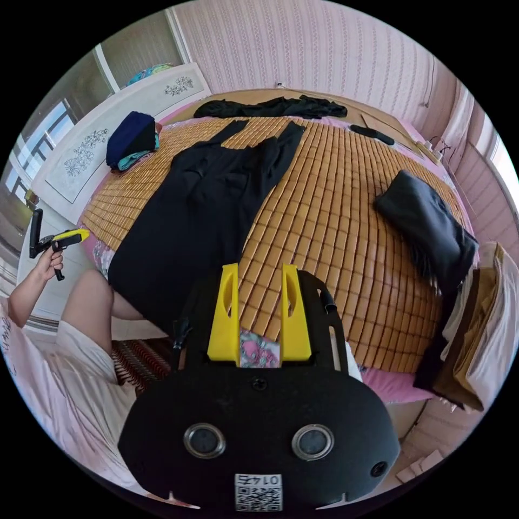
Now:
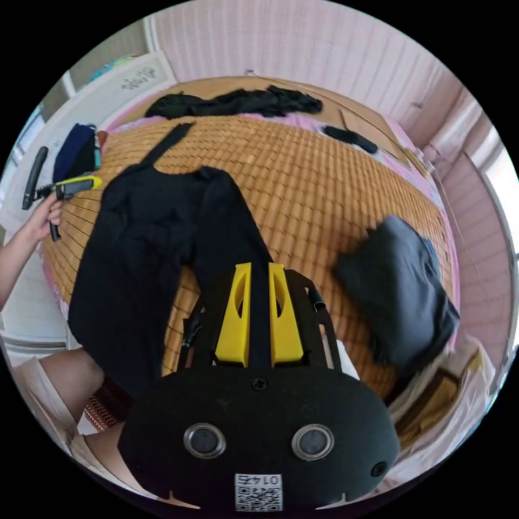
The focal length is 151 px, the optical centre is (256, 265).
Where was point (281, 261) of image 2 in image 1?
[338, 196]
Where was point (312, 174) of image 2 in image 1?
[347, 153]
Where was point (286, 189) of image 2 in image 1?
[330, 160]
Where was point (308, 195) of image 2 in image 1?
[348, 164]
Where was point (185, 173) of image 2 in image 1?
[252, 147]
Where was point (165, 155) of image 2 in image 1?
[230, 139]
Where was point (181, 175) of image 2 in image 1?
[248, 149]
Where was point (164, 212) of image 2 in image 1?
[241, 167]
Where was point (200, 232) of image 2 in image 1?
[275, 178]
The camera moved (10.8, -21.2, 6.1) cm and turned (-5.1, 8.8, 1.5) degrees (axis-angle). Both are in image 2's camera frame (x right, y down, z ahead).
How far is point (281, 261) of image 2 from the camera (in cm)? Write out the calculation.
In image 1: (338, 196)
Lens distortion: too large to triangulate
Depth by eye ≈ 29.7 cm
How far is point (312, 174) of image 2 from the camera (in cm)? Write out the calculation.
In image 1: (347, 153)
Lens distortion: too large to triangulate
Depth by eye ≈ 35.8 cm
